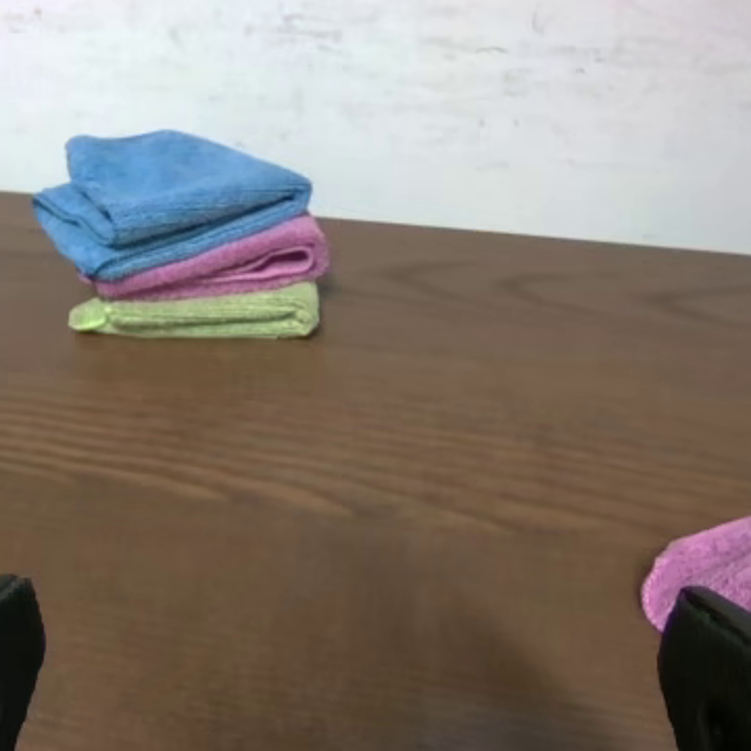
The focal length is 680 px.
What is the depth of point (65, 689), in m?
0.243
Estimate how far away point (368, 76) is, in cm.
57.8
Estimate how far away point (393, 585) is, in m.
0.286
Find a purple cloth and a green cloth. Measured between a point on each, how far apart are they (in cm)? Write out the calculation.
Purple cloth: at (274, 259), depth ≈ 45.1 cm
Green cloth: at (274, 313), depth ≈ 43.2 cm
Difference across the image ≈ 3.8 cm
Depth difference = 45.1 − 43.2 = 1.9 cm
Distance = √(difference across the image² + depth difference²) = √(3.8² + 1.9²) = 4.2 cm
